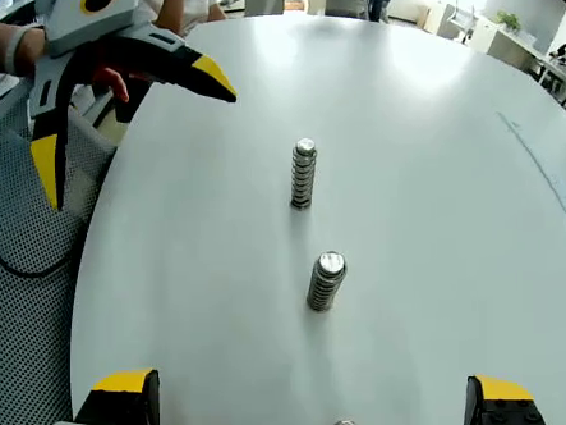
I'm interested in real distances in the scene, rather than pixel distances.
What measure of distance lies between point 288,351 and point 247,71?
36.2cm

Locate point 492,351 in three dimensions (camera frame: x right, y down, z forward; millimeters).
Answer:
(157, 99, 138)

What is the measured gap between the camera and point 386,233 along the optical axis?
198 millimetres

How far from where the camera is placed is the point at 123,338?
0.495 feet

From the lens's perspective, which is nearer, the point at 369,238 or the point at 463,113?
the point at 369,238

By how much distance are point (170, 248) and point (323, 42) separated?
0.46 metres

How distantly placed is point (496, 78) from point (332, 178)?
63.5 cm

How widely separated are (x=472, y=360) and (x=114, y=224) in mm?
307

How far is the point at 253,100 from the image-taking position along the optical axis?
1.001ft

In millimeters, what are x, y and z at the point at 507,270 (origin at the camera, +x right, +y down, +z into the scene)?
(200, 45, 177)

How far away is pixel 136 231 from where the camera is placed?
202 mm

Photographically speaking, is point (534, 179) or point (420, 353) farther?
point (534, 179)

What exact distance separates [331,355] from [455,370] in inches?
3.59

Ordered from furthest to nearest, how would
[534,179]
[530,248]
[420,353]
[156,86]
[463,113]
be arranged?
[156,86] > [463,113] > [534,179] > [530,248] > [420,353]

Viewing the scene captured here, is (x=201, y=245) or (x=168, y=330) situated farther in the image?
(x=201, y=245)

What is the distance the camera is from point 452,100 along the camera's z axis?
1.118ft

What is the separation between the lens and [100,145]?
257mm

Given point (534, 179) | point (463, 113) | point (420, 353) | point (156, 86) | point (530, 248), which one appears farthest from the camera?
point (156, 86)

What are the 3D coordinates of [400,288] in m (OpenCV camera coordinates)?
(0.083, 0.052, 0.172)

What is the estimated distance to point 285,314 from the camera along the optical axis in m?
0.16

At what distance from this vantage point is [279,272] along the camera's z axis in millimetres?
181

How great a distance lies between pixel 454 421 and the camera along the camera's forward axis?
112 mm

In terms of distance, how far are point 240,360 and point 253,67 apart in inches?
14.86
